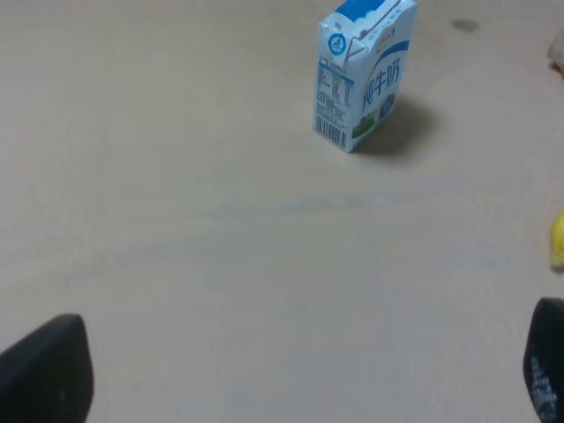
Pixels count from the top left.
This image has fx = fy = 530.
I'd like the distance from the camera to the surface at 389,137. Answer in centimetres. About 44.2 cm.
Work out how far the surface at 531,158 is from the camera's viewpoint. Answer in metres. About 0.437 m.
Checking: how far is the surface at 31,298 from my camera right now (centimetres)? About 35.8 cm.
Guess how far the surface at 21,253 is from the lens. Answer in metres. About 0.375 m.
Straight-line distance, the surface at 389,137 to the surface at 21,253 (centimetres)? About 29.1 cm.
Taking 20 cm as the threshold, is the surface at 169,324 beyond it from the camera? Yes.
